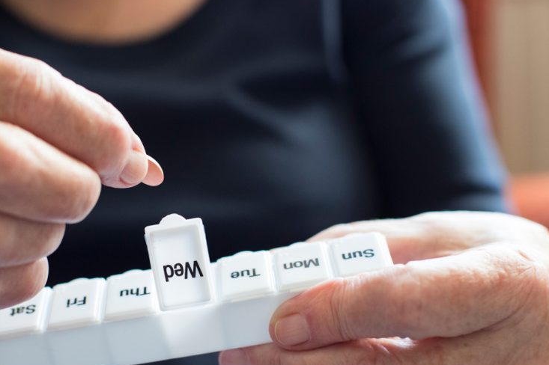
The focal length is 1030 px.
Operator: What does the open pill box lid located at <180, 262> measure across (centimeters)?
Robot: 2.1 cm
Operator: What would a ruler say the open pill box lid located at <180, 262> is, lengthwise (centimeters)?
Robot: 3.3 cm
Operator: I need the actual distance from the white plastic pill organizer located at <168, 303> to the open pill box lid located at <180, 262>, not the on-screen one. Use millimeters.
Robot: 16 mm
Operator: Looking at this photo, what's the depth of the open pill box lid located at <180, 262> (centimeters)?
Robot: 37.0 cm
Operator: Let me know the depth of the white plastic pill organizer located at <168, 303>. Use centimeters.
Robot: 37.4 cm
